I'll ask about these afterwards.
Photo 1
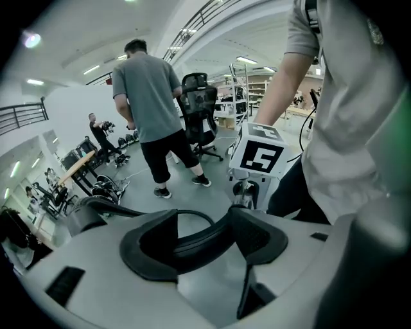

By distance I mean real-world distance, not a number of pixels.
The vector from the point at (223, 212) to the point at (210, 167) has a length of seventy-five centimetres.
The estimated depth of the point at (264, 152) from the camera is twelve centimetres.
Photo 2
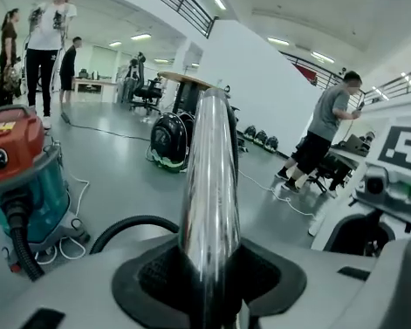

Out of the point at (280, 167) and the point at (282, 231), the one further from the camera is the point at (280, 167).
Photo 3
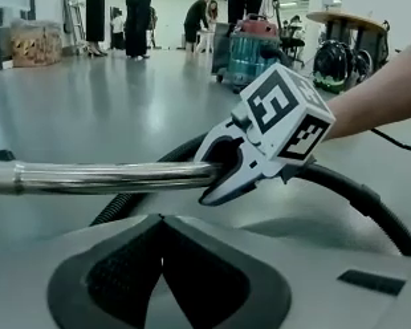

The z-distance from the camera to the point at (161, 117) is seventy-four centimetres.
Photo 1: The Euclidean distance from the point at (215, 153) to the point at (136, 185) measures one hundred fifty-three centimetres.
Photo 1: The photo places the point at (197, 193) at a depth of one hundred seventeen centimetres.
